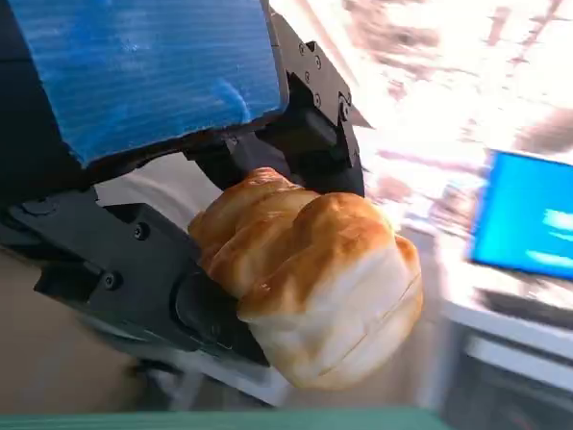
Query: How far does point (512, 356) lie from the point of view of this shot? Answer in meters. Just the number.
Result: 0.932
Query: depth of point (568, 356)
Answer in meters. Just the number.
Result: 0.886
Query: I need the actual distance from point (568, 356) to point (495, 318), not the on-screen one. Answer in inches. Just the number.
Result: 6.8
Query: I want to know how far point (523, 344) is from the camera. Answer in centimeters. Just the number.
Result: 92.1
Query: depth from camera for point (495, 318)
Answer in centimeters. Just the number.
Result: 95.0
